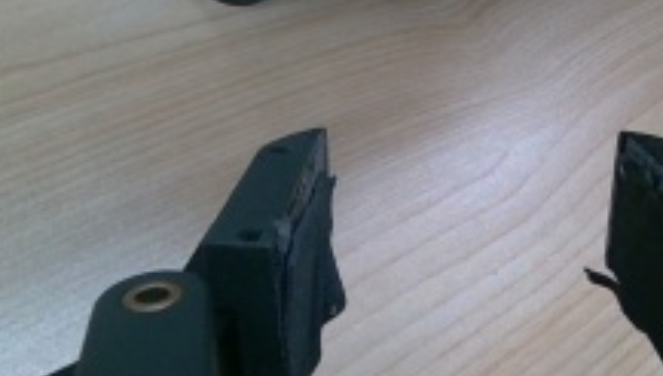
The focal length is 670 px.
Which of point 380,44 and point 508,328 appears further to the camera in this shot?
point 380,44

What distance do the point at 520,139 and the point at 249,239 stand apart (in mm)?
155

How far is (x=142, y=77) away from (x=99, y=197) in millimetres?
39

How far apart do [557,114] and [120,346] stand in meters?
0.186

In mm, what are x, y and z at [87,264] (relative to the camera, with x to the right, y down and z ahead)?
(-61, 19, 177)

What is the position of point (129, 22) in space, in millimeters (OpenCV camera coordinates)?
(-60, -50, 208)

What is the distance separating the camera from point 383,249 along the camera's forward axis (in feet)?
0.625

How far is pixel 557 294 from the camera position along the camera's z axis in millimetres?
193

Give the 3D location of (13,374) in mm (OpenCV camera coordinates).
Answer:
(-73, 43, 164)

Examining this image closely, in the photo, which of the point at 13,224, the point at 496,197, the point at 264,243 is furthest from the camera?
the point at 496,197

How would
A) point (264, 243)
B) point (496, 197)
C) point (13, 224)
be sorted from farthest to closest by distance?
point (496, 197) → point (13, 224) → point (264, 243)

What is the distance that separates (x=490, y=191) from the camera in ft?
0.668

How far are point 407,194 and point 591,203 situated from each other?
6.2 centimetres

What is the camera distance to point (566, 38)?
23.4 cm

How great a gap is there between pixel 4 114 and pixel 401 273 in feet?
0.383

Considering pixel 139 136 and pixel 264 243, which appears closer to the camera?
pixel 264 243

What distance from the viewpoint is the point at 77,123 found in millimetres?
192

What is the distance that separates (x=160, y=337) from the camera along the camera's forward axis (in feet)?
0.219

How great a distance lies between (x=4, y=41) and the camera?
19.9 cm

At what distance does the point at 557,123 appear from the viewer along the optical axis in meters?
0.218

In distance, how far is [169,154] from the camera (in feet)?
0.631

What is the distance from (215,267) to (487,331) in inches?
5.00

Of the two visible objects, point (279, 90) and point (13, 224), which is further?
point (279, 90)
